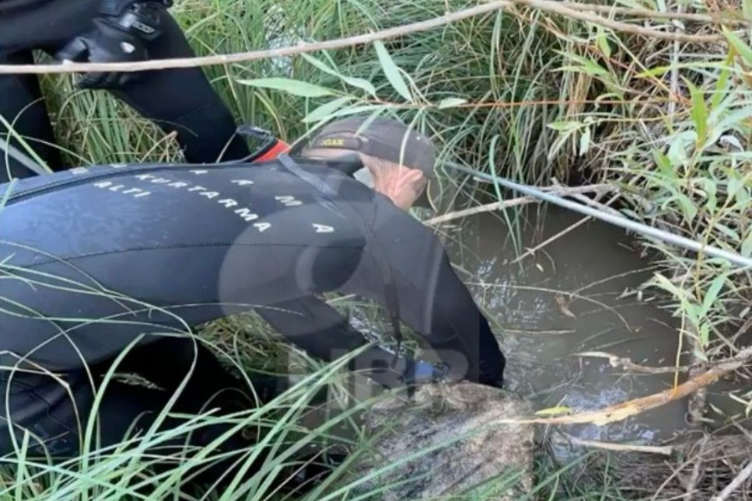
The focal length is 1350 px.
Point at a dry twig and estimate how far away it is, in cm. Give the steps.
Pixel: (519, 201)
Opposite edges: (424, 221), (612, 186)
Apparent span = √((612 - 424)² + (221 - 186)²) = 191 px
Actual span ≈ 43.8 cm
Distance from the camera = focal length · actual span / apparent span = 1350 · 43.8 / 191 = 309.6 cm
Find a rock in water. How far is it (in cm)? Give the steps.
Pixel: (447, 446)
Opposite edges: (358, 460), (533, 438)
Apparent span = √((533 - 358)² + (460 - 438)²) = 176 px
Actual span ≈ 34.9 cm
Distance from the camera = focal length · actual span / apparent span = 1350 · 34.9 / 176 = 267.7 cm
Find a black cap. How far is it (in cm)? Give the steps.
Pixel: (379, 142)
Opposite edges: (321, 130), (435, 153)
Apparent span = √((435 - 321)² + (153 - 130)²) = 116 px
Actual span ≈ 22.2 cm
Distance from the camera = focal length · actual span / apparent span = 1350 · 22.2 / 116 = 258.4 cm
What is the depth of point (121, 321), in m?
2.387
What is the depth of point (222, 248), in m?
2.388
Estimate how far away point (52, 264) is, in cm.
232.6
